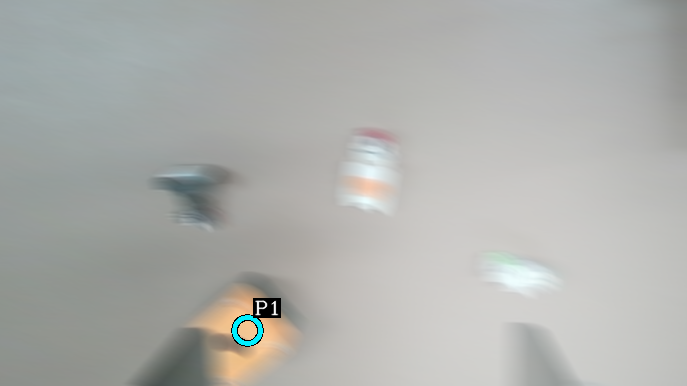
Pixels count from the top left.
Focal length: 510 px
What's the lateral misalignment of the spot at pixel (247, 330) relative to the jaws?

143 millimeters left

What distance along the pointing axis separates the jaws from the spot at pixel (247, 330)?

328 millimeters

